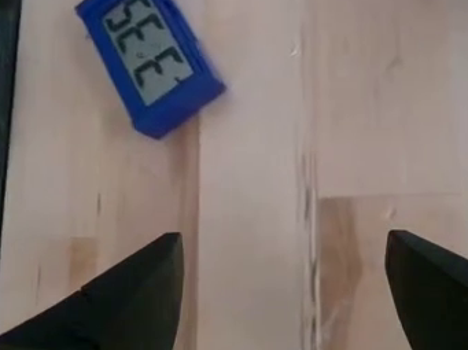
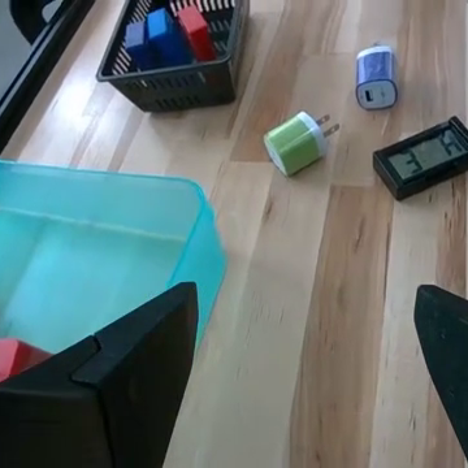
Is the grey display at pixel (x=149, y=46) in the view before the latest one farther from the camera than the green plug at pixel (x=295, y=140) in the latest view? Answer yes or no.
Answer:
No
